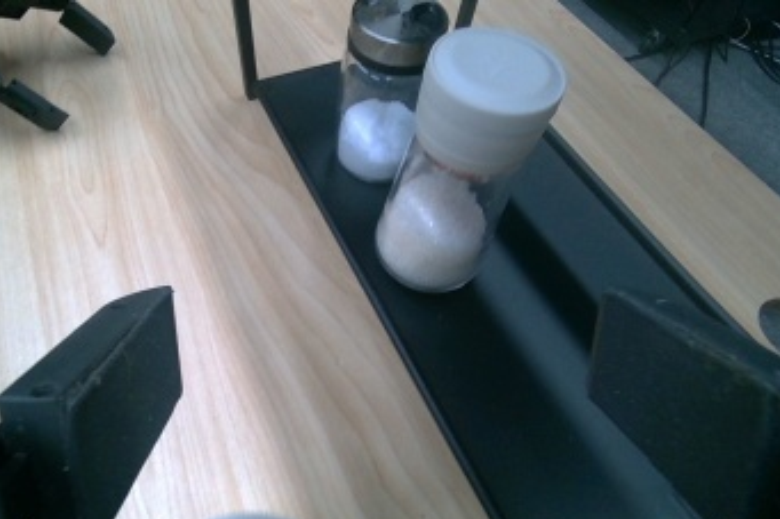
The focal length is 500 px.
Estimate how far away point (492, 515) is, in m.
0.23
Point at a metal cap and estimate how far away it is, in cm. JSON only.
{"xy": [399, 28], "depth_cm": 25.4}
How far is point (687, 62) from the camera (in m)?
1.54
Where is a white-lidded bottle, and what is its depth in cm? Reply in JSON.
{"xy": [492, 90], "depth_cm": 18.4}
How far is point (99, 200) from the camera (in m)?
0.33
